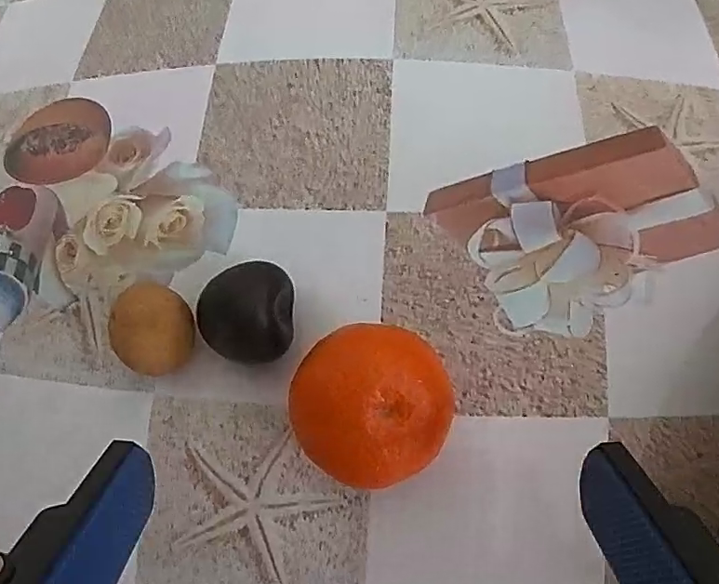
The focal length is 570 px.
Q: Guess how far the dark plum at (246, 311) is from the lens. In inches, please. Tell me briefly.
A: The dark plum at (246, 311) sits about 5.7 inches away.
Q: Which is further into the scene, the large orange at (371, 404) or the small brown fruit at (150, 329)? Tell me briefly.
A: The small brown fruit is farther.
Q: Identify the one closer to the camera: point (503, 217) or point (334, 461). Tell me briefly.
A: Point (334, 461), it seems.
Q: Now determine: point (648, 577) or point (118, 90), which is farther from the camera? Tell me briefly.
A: I'd go with point (118, 90).
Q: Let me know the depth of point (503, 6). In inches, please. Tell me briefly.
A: I'd say 7.8 inches.
